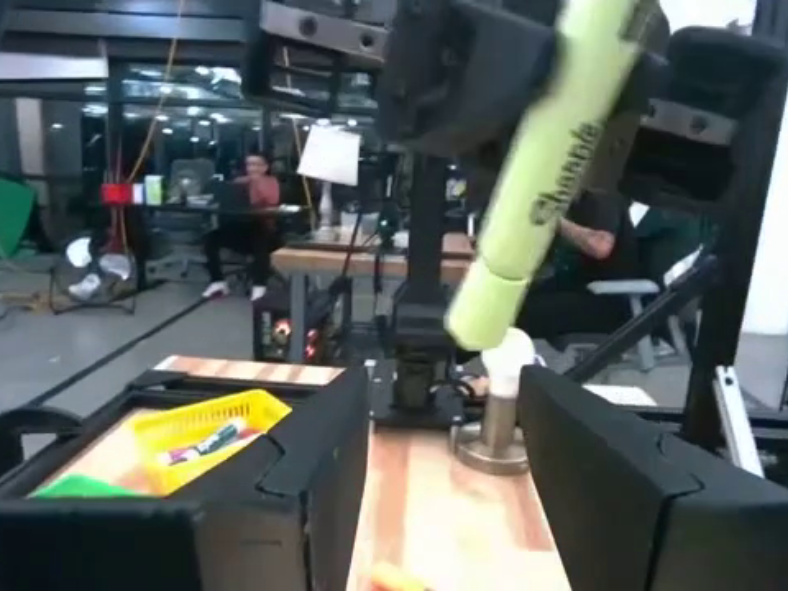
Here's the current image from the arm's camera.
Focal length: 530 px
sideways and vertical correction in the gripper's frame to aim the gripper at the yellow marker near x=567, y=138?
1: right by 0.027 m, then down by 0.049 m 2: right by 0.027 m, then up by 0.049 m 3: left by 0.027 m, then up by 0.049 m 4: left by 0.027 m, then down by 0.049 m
2
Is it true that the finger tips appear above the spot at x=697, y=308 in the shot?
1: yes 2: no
2
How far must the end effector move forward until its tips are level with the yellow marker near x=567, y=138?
1 inch
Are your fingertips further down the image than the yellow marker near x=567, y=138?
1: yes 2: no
1
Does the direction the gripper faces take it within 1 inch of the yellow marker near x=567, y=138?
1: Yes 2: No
2
